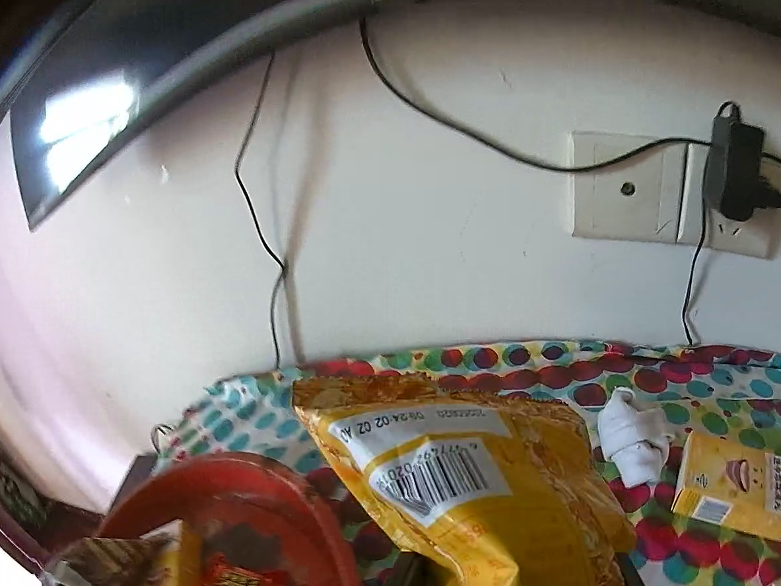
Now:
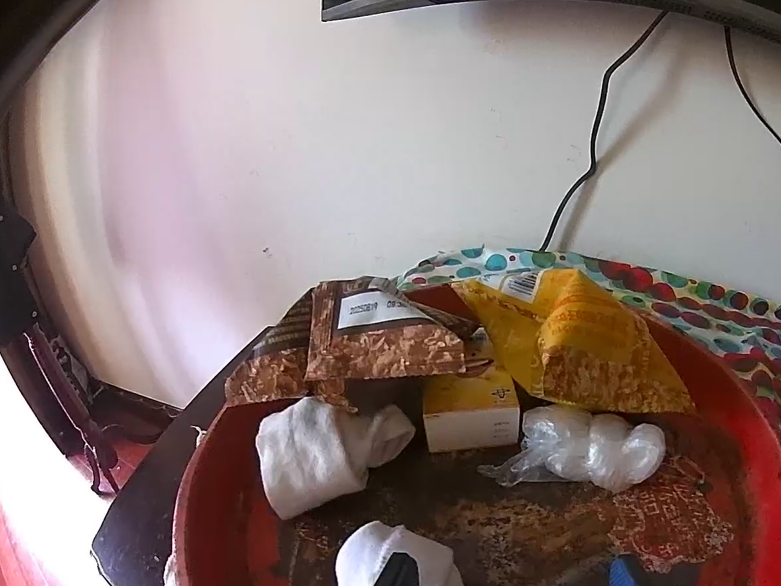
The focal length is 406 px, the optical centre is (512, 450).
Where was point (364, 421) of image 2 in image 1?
out of view
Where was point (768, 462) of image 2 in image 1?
out of view
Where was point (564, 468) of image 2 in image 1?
out of view
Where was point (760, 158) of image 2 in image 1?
[455, 170]
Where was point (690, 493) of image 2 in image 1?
out of view
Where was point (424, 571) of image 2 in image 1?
out of view
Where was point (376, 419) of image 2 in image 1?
out of view
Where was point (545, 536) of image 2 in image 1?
out of view
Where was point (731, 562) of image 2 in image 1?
out of view
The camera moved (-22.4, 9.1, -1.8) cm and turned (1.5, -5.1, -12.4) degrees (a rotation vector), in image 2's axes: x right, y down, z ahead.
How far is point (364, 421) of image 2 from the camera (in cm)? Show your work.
In image 1: out of view, so can't triangulate
Estimated depth ≈ 19.0 cm
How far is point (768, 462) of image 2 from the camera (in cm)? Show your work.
In image 1: out of view, so can't triangulate
Estimated depth ≈ 19.3 cm
